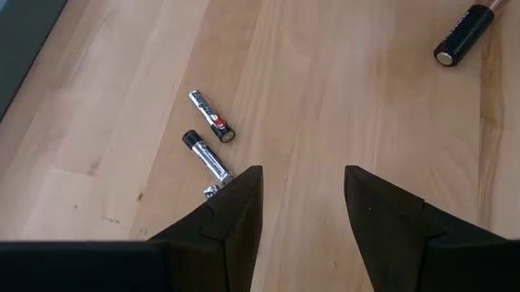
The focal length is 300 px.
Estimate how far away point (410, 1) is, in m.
0.18
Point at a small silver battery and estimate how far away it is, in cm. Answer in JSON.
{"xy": [220, 127], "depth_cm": 18.2}
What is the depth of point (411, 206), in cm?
7.3
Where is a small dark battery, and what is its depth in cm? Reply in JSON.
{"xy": [450, 52], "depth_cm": 15.3}
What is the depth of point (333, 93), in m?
0.18
